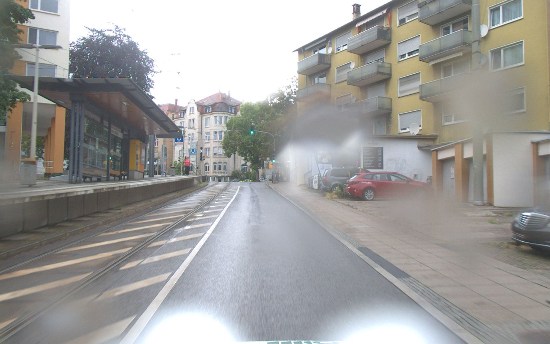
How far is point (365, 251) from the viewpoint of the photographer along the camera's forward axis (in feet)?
28.7

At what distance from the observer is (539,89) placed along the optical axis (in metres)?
27.4

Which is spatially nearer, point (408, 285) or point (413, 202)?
point (408, 285)

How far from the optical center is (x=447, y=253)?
27.6 feet

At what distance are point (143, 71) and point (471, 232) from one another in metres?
55.1

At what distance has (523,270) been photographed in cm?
695

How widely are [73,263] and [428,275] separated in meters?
5.32

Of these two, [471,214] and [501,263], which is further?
[471,214]

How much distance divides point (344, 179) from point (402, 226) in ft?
49.0

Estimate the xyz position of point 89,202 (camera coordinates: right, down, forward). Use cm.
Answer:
(-577, 97, 1402)

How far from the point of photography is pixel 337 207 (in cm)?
1939

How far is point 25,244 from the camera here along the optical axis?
327 inches

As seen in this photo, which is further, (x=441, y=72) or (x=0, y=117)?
(x=441, y=72)

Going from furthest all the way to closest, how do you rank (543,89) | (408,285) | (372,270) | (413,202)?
(543,89)
(413,202)
(372,270)
(408,285)

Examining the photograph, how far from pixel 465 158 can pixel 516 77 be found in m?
9.31

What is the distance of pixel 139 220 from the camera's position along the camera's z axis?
13.1 meters

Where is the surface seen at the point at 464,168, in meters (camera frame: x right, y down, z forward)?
(9.19, -0.02, 22.97)

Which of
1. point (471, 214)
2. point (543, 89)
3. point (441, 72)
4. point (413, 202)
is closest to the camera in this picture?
point (471, 214)

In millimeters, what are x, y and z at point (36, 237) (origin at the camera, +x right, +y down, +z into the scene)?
(-4613, 1225, 8770)

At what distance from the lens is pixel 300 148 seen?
47.7 metres

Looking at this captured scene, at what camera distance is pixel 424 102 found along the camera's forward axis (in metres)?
34.9

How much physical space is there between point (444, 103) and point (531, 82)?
6.36 m

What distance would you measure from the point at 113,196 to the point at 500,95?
2468 centimetres
